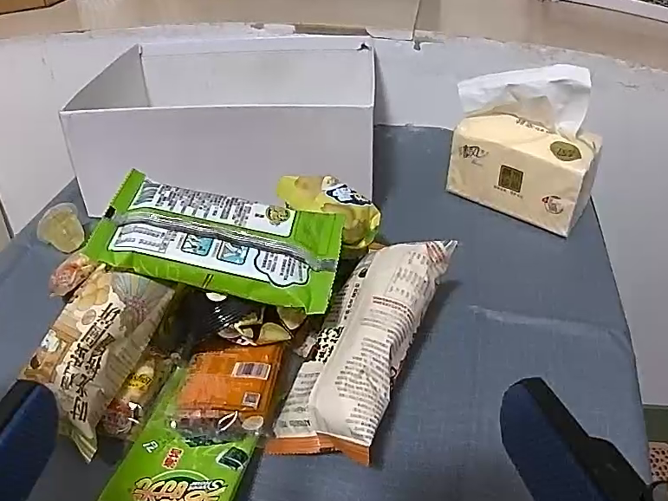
Query: After a 180-degree roll of the camera about its lens axis, is the large green packet at <219, 243> pictured to the right or left of the tissue pack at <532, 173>?
Result: right
Query: With 12 o'clock as straight ahead, which is closer to the direction of the large green packet at <219, 243> for a viewer in front of the camera looking back at it: 3 o'clock or 9 o'clock?
Result: 3 o'clock
Query: Where, left or right, would the tissue pack be in a left-right mirrored copy of the picture?
Result: left
Query: Which fits the blank to make this false, closer to or farther from: 'the tissue pack is ___ the camera than the long white packet at <339, 396>'?
Result: closer to
Query: With view-space z negative in front of the camera, would the long white packet at <339, 396> or the tissue pack have a z of greater magnitude? Answer the long white packet at <339, 396> or the tissue pack.
Result: the tissue pack
